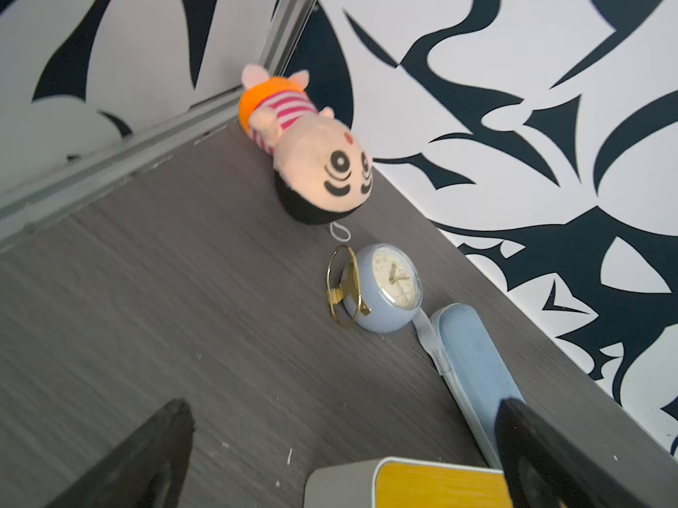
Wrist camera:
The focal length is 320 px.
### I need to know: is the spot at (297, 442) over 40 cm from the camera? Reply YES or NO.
NO

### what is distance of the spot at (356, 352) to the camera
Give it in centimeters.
Approximately 33.1 cm.

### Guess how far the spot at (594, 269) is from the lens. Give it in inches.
Approximately 19.8 in.

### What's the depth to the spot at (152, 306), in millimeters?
Somewhere near 248 mm.

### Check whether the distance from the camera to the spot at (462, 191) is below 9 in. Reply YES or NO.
NO

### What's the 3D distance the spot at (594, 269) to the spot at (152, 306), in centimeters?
Roughly 59.9 cm in a straight line.

